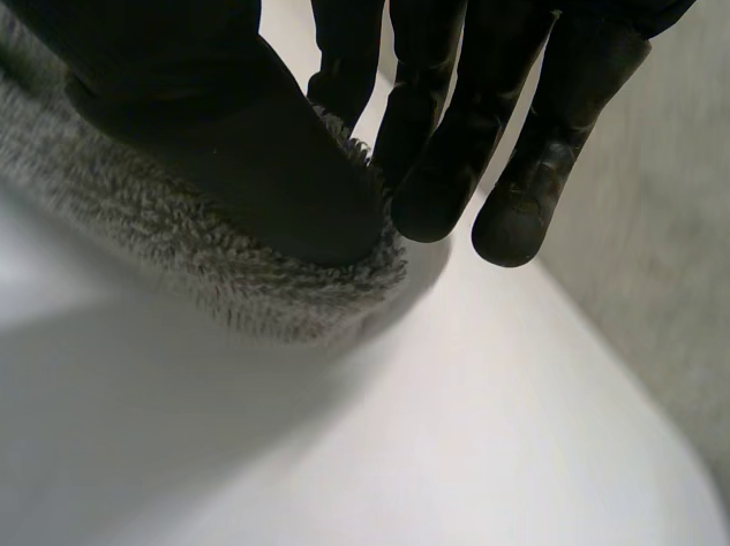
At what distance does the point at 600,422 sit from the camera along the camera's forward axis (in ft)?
1.252

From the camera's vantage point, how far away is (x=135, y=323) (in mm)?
139

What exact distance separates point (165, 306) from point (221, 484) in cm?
5.7

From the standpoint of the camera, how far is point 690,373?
0.565 metres

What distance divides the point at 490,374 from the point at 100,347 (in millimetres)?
228

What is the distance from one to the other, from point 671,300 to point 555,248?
0.488 feet

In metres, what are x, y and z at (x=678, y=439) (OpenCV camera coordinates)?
(0.381, 0.203, 0.552)

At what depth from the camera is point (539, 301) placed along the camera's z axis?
490 millimetres

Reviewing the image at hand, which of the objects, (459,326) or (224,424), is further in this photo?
(459,326)

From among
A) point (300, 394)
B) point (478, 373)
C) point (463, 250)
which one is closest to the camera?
point (300, 394)

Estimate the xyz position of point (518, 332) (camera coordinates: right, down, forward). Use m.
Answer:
(0.126, 0.049, 0.375)

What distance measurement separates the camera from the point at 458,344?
0.281 metres

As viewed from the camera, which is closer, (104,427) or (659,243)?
(104,427)

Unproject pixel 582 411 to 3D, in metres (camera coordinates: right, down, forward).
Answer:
(0.176, 0.112, 0.367)

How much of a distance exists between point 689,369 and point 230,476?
62.1 centimetres

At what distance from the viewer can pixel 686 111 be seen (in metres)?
0.513

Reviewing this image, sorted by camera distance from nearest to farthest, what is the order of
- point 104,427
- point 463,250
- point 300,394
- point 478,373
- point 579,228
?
point 104,427, point 300,394, point 478,373, point 463,250, point 579,228

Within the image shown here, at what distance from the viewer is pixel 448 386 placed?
24.3cm

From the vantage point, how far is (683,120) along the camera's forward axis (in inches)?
20.33

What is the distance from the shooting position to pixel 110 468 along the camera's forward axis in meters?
0.113

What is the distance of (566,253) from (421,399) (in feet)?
1.511

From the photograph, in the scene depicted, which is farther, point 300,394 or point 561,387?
point 561,387

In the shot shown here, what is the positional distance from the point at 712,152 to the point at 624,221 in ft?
0.372
